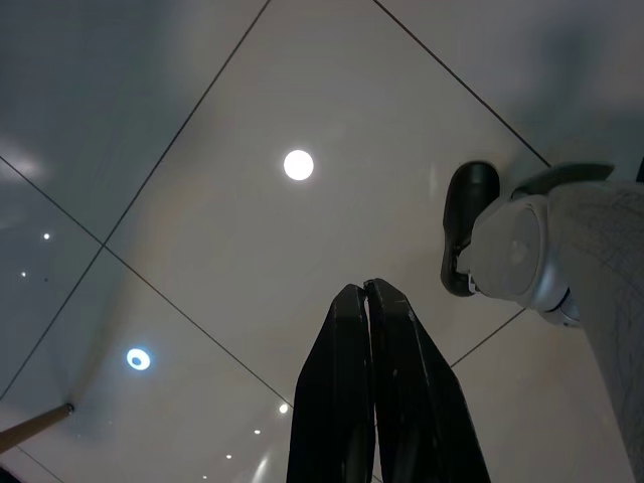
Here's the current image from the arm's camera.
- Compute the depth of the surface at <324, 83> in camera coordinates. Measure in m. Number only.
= 0.589
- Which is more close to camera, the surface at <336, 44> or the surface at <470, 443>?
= surface at <470, 443>
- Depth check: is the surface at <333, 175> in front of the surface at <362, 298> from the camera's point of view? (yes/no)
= no
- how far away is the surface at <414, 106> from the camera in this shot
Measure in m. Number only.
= 0.583
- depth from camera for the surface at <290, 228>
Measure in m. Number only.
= 0.660
